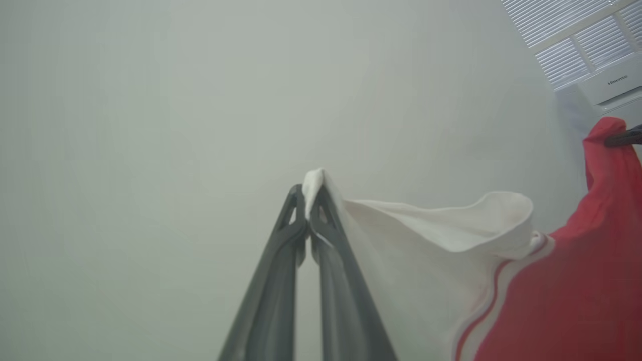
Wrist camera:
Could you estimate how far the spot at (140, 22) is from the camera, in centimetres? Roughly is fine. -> Around 56 cm.
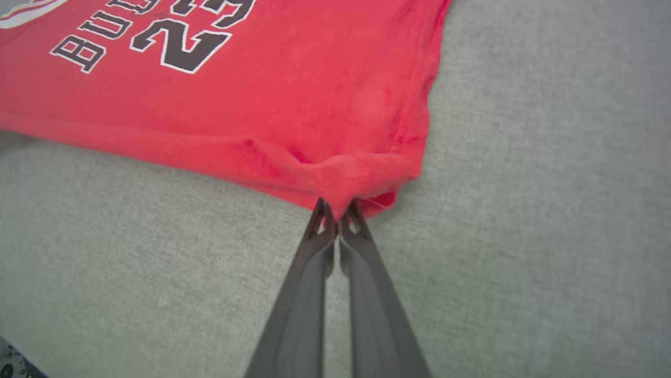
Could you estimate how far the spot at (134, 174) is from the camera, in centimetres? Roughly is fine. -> Around 16 cm.
